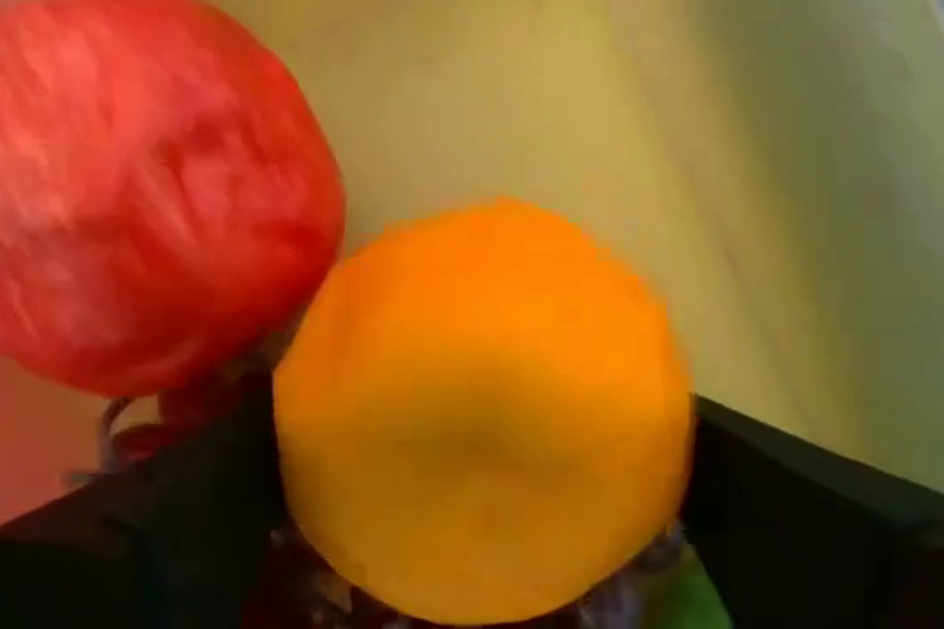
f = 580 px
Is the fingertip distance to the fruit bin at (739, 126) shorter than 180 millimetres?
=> Yes.
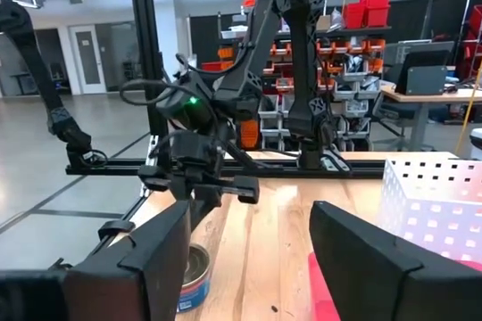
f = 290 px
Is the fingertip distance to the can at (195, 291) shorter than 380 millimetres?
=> Yes.
